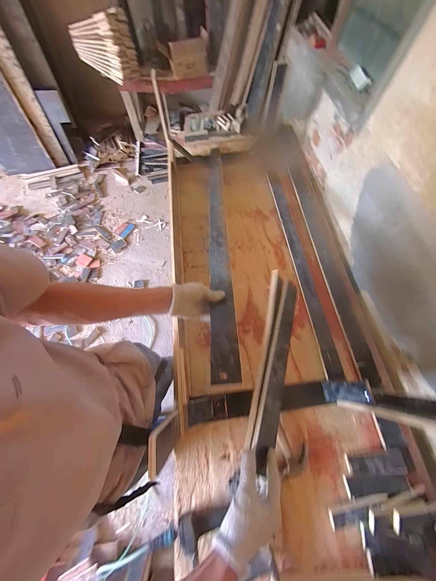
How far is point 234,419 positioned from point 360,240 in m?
0.89

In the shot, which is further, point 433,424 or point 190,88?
point 190,88

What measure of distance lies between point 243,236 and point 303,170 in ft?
1.95

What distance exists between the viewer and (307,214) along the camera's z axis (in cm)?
104.6

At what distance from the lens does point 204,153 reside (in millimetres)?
1290

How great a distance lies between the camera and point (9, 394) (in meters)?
0.16

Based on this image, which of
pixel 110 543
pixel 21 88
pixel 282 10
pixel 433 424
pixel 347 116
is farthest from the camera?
pixel 21 88

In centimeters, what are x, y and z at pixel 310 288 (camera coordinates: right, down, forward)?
(40.7, -0.8, 88.1)

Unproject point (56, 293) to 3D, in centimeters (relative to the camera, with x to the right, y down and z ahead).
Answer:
(-29.5, 0.5, 36.5)

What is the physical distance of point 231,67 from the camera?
162.1cm

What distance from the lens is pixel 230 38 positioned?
152.8 centimetres

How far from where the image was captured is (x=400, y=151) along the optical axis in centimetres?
64.4

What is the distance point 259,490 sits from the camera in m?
0.40

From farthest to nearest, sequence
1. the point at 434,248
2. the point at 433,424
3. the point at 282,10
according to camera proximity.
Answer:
the point at 282,10 > the point at 434,248 > the point at 433,424

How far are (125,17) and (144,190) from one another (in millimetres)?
1114

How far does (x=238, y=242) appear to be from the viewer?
980 millimetres

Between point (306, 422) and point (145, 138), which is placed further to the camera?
point (145, 138)

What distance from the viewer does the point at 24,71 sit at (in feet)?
5.09

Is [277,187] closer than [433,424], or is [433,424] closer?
[433,424]

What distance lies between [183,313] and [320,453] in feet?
2.17

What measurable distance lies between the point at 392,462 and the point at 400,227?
766 mm

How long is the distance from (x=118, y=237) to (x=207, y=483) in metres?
1.86

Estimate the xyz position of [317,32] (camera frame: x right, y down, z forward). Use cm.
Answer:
(51.8, -134.5, 104.0)
